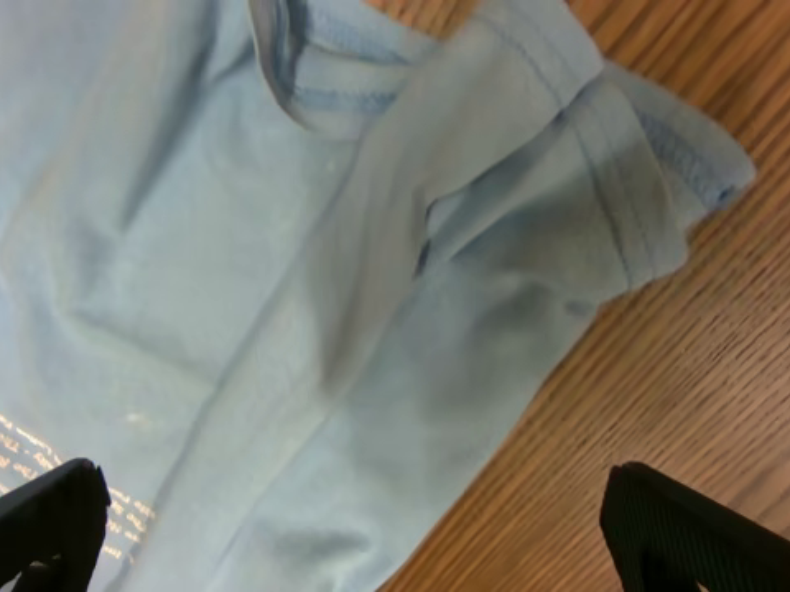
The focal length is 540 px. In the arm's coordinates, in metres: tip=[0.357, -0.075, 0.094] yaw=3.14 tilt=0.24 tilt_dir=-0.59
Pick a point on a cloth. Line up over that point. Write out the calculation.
Cloth: at (244, 232)
Going straight down, the gripper lands at: (412, 310)
Gap right in the picture ≈ -0.063 m
Gap up in the picture ≈ 0.025 m
Picture right, in the arm's axes = (cos(yaw), sin(yaw)) = (cos(3.14), sin(3.14)) = (-1.000, 0.002)
Picture up, in the arm's axes = (-sin(yaw), cos(yaw)) = (-0.002, -1.000)
Move = gap right · picture right + gap up · picture up = -0.063 · (-1.000, 0.002) + 0.025 · (-0.002, -1.000) = (0.063, -0.025) m
Target = tip + move = (0.357, -0.075) + (0.063, -0.025) = (0.420, -0.100) m
Distance to move = √(0.063² + (-0.025)²) = 0.068 m
Lined up to begin with (within 0.02 m)? 0.068 ≥ 0.02, so no
